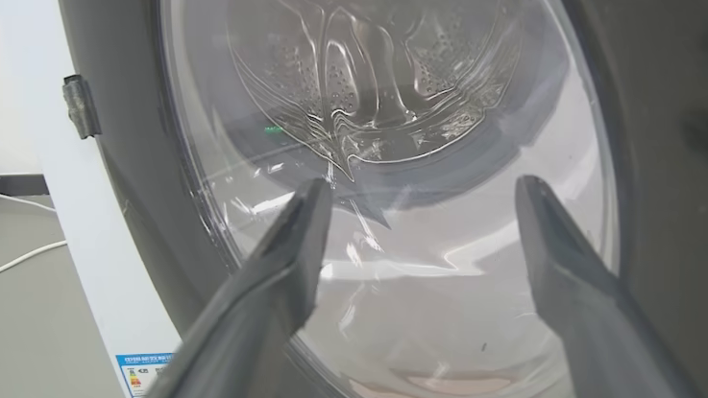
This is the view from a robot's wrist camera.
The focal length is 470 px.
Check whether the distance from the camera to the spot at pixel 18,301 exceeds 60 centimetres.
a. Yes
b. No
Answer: a. Yes
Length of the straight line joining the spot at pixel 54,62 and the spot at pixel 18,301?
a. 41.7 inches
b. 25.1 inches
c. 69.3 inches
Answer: b. 25.1 inches
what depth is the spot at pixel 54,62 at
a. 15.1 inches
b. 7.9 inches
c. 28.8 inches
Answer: a. 15.1 inches
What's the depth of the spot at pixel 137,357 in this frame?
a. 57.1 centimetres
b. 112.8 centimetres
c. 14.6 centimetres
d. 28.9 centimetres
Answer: a. 57.1 centimetres
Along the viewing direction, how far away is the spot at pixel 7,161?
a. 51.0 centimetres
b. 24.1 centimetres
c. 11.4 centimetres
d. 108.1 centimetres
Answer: d. 108.1 centimetres
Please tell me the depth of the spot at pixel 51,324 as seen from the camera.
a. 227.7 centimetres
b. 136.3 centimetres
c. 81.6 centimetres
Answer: c. 81.6 centimetres
